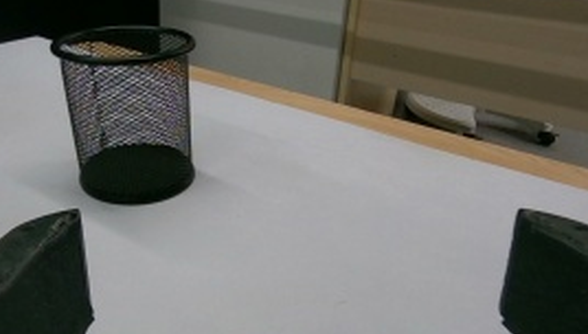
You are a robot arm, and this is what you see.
From this vantage point, how far off is the surface at 472,148? In cm, please. Tell me briefly.
Its depth is about 47.5cm.
Distance from the surface at 472,148 to the surface at 259,64? In cm, please. Tell me briefly.
It comes to 128.9cm.
I want to know how far the surface at 259,64 is from the camera. In cm, please. Tell me briefly.
Somewhere near 168.4cm.
What's the distance from my viewpoint to the surface at 496,170? In cm, please. Tell me briefly.
Its depth is about 40.0cm.
The surface at 270,293 — depth? In cm, please. Tell me briefly.
About 24.8cm.
From where this photo was taken, how far away is the surface at 117,273? In cm, please. Tell me briefly.
25.0cm from the camera.
Is the separation between the surface at 584,128 and the camera under 300cm?
yes
